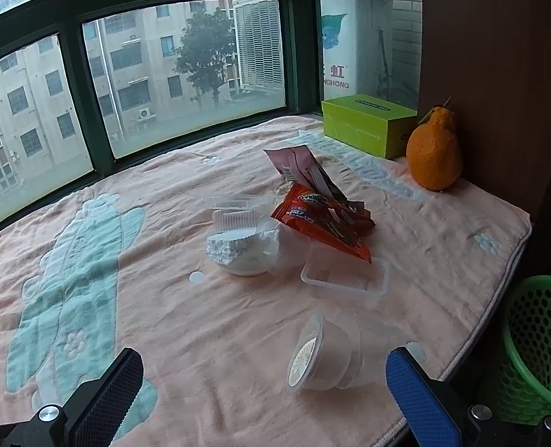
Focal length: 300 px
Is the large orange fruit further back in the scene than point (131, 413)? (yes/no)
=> Yes
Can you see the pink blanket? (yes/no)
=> Yes
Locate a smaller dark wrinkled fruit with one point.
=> Not in the image
